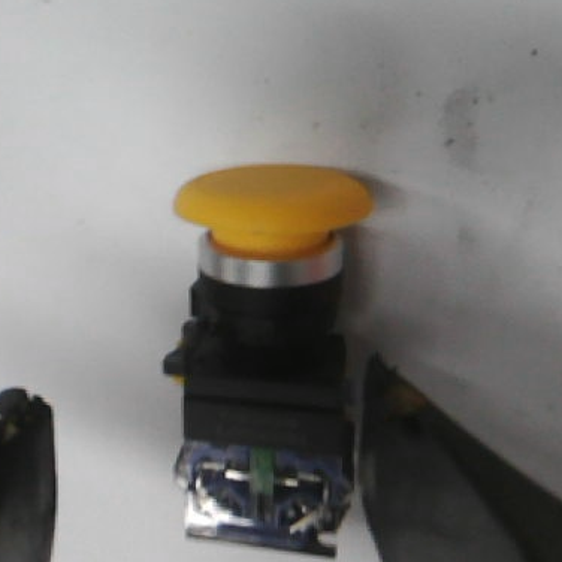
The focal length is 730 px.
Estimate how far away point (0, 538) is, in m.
0.078
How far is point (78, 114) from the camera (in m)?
0.170
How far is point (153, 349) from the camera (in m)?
0.179
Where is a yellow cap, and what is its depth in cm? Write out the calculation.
Location: (263, 210)
Edges: (177, 212), (369, 212)
Apparent size = 369 − 177 = 192 px
Physical size ≈ 3.7 cm
Depth = focal length × physical size / apparent size = 730 × 3.7 / 192 = 14.1 cm
